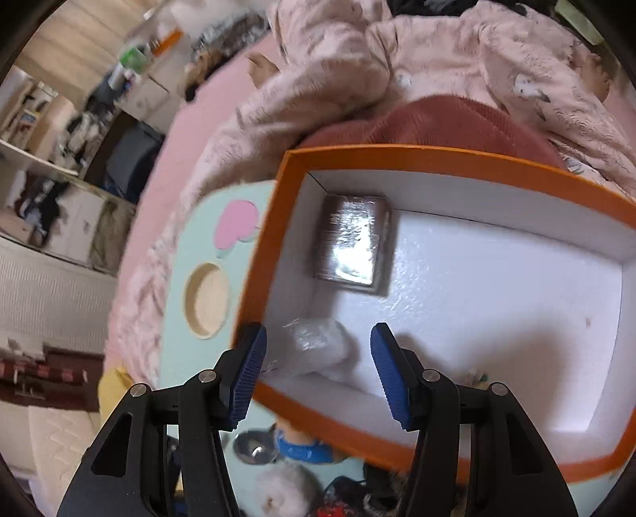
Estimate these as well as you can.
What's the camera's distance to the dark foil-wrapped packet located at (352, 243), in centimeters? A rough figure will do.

The dark foil-wrapped packet located at (352, 243) sits about 15cm away.

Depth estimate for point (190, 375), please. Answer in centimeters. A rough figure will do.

Point (190, 375) sits about 22cm away.

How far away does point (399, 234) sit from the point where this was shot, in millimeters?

It's 150mm away.

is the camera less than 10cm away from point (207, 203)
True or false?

False.

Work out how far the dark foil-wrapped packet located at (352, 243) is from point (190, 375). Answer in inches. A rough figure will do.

Straight line: 9in.

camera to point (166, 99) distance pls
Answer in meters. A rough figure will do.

0.85m or so.

